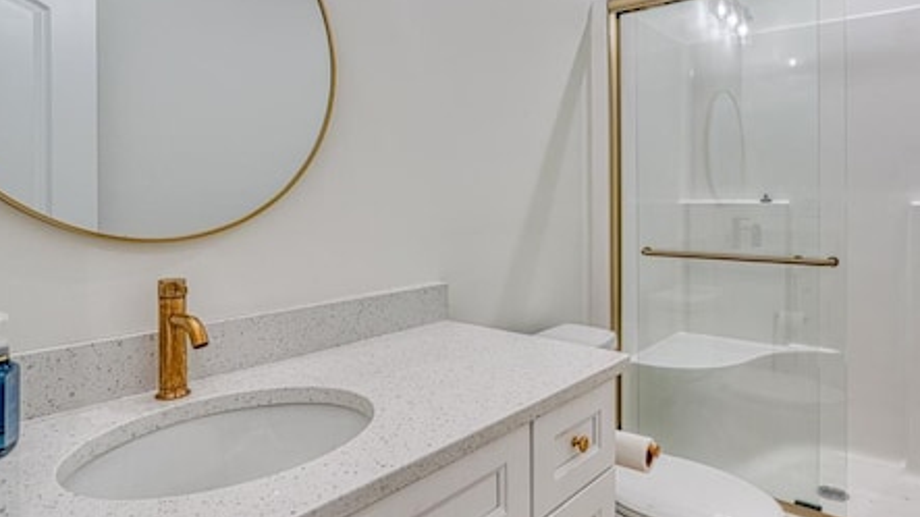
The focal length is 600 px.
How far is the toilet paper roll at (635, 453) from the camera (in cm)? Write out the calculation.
Endpoints: (615, 451), (660, 451)
Physical span: about 9.3 cm
Span in the image = 660 - 615 = 45 px
Distance from the camera = focal length * physical span / span in the image = 600 * 9.3 / 45 = 124.0 cm
